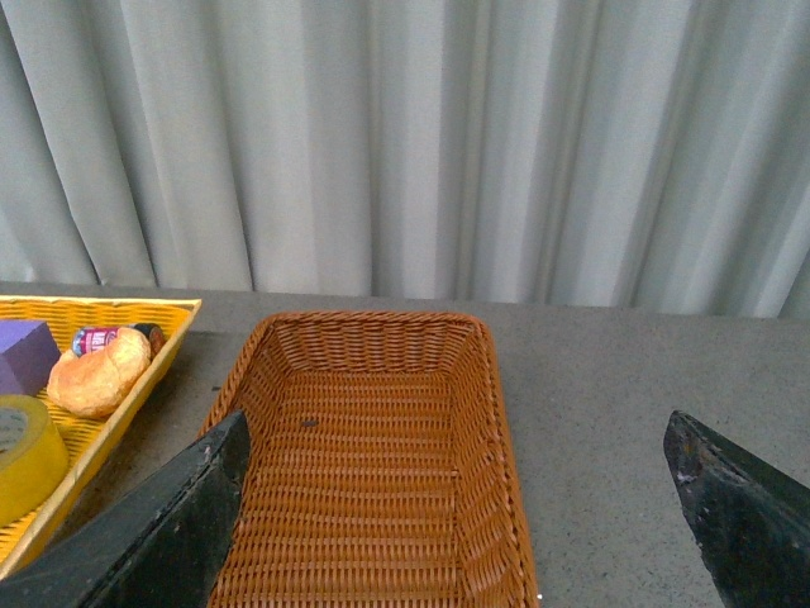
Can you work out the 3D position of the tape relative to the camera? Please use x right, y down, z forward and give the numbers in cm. -29.1, 10.6, 38.8
